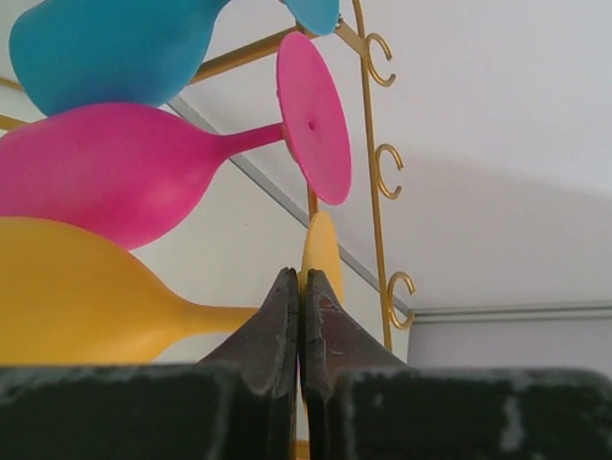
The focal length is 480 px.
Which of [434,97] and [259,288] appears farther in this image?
[259,288]

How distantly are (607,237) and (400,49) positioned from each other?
486mm

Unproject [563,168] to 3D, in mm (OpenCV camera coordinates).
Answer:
(336, -79, 611)

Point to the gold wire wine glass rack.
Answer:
[366, 125]

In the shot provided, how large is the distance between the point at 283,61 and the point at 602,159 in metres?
0.552

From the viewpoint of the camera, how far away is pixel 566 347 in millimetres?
963

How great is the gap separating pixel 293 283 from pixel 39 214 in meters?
0.152

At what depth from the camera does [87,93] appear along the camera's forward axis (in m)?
0.241

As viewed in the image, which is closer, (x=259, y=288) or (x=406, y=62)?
(x=406, y=62)

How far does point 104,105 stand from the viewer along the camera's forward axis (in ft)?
0.740

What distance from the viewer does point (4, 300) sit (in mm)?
154

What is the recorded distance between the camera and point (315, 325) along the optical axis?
98 millimetres

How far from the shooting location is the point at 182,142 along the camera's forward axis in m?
0.219

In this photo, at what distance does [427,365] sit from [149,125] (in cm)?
101.5

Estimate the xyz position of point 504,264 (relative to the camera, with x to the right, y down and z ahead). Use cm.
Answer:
(36.4, 6.3, 86.7)

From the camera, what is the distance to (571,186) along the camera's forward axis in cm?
63.9

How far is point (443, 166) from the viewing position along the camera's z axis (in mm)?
652

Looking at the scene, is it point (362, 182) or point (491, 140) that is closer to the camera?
point (491, 140)
